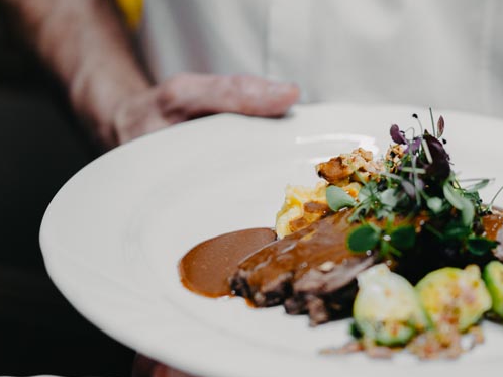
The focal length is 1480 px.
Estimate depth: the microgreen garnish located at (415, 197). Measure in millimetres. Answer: 658 mm.
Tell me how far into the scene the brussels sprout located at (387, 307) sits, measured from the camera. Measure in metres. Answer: Somewhere near 0.603 m.
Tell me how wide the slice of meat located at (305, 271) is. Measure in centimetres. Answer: The slice of meat located at (305, 271): about 4.1 cm.
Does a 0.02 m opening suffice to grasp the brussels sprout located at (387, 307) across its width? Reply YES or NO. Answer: NO.
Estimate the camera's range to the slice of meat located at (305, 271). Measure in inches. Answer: Roughly 25.0 in.
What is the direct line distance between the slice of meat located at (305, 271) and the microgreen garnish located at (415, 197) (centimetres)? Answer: Best guess: 6.3 cm.
